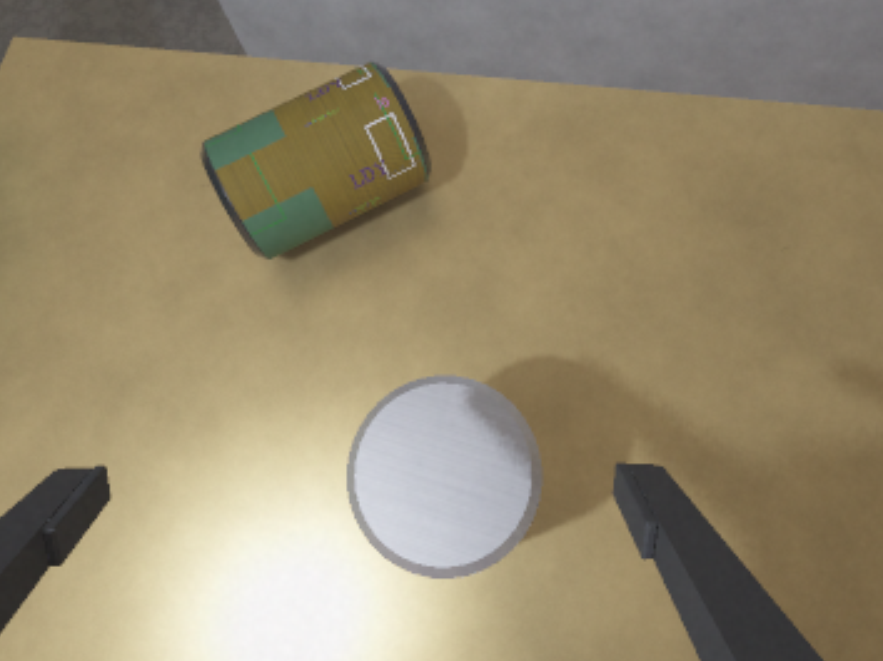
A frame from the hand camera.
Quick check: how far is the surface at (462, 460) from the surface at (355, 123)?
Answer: 19 cm
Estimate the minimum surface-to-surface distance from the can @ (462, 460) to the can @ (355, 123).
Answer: 12 cm
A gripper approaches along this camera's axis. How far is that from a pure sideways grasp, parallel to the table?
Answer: 73°
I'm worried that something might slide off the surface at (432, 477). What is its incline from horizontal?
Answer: 0°
